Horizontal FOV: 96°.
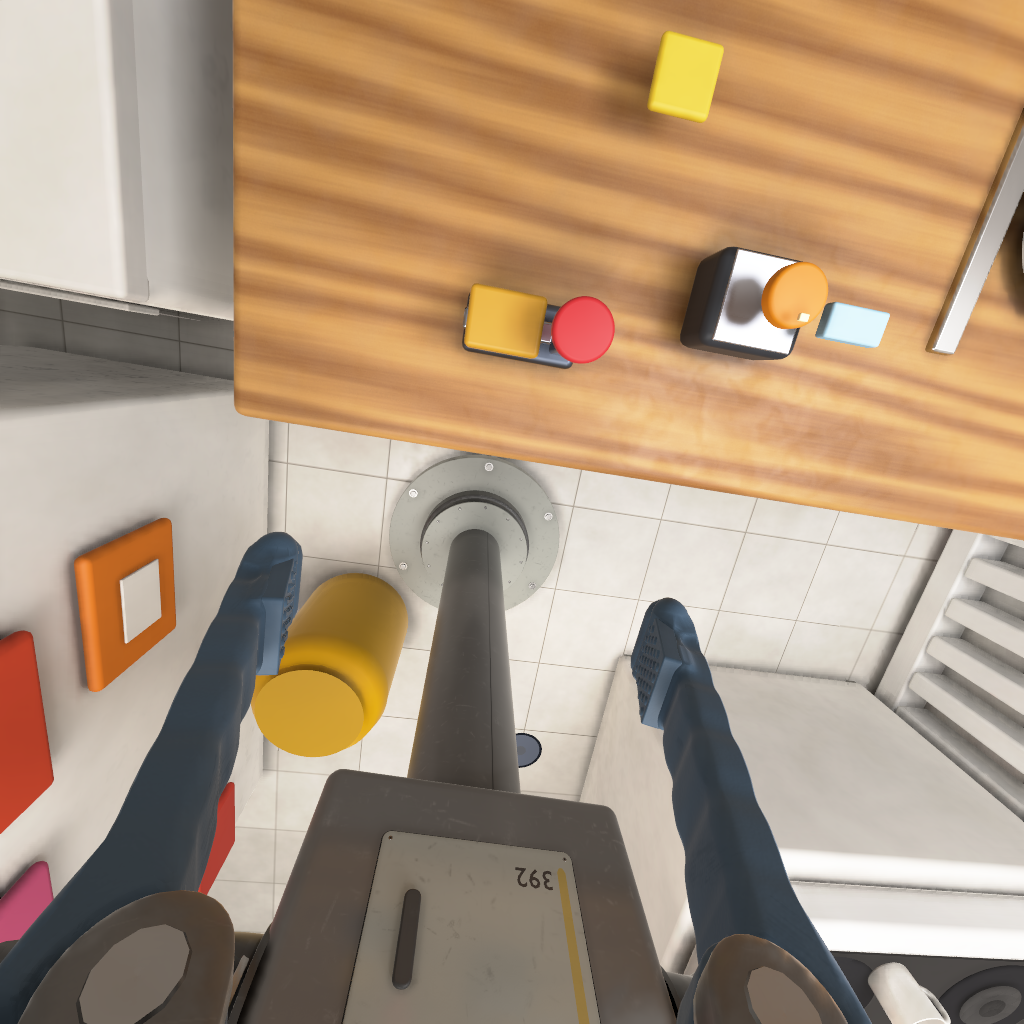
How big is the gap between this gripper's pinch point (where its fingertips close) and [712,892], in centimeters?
10.8

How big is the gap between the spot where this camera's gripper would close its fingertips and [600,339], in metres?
0.285

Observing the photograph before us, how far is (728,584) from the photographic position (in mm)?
1619

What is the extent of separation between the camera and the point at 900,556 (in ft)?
5.331

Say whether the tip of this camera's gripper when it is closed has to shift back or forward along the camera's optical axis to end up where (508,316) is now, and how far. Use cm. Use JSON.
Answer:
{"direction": "forward", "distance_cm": 24.2}

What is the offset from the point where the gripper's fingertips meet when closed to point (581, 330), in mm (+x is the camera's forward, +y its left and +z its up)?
(203, -70, 183)

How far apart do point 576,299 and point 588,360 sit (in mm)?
48

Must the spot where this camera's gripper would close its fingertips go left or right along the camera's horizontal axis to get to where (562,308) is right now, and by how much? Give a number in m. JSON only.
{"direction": "right", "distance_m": 0.054}

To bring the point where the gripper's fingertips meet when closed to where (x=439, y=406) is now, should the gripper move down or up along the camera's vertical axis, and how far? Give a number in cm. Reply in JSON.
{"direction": "up", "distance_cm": 15.2}

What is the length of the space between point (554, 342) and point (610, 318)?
0.160 ft

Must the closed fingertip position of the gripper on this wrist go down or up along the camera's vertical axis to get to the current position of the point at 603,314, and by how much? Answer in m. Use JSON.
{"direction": "up", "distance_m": 0.194}

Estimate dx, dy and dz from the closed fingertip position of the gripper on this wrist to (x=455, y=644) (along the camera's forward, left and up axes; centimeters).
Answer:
(62.3, 8.4, -19.4)

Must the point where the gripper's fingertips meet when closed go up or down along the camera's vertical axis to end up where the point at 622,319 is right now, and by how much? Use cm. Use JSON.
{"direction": "up", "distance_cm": 24.3}

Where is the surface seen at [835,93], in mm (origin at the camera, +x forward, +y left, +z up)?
(448, -315, 407)

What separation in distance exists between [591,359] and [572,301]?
48 mm

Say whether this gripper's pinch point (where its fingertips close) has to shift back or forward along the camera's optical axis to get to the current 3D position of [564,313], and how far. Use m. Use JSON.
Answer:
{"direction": "forward", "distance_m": 0.199}

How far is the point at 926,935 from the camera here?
96.7 cm

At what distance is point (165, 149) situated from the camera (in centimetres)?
53.0

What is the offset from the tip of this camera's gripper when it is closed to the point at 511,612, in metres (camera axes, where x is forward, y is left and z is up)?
(1.429, -0.011, -0.315)

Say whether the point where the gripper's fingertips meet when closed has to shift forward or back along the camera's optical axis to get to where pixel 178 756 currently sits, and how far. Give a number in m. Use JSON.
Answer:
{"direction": "back", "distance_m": 0.096}
